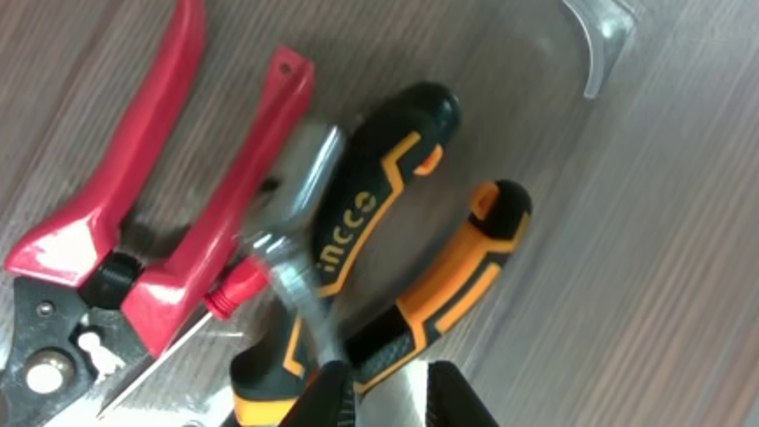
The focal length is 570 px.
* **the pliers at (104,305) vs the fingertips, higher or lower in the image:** higher
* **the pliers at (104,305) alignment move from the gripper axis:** left: 8 centimetres and down: 3 centimetres
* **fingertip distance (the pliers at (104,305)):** 11 centimetres
